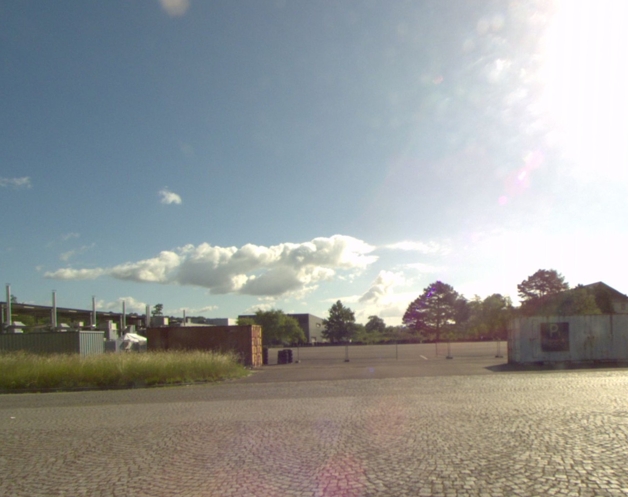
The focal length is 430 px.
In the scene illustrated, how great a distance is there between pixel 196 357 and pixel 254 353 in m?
4.99

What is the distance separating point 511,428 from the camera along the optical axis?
669 cm

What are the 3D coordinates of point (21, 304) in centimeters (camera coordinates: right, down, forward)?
(-3487, 746, 6023)

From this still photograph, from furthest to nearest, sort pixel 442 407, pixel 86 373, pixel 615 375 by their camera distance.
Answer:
pixel 86 373 → pixel 615 375 → pixel 442 407

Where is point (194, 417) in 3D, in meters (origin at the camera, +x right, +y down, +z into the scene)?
(-2.67, 3.82, 9.95)

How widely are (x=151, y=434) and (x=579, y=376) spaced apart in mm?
15477

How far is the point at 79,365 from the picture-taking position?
796 inches

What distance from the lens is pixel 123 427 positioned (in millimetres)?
9409

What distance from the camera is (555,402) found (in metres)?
9.17

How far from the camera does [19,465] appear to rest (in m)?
6.74

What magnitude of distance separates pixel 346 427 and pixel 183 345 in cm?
2035

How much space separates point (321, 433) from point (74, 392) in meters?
14.7

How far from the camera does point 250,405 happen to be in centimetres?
1144

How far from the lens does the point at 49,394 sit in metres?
18.5

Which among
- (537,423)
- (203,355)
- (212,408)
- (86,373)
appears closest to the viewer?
(537,423)

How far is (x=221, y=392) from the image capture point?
51.3ft

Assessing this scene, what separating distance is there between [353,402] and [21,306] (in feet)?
211

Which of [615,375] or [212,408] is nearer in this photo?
[212,408]

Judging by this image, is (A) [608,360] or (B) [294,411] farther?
(A) [608,360]

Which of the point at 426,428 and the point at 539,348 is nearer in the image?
the point at 426,428

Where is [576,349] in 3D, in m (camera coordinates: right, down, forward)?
(13.50, 4.90, 19.74)

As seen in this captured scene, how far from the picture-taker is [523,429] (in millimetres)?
6557

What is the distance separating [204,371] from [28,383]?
672 cm
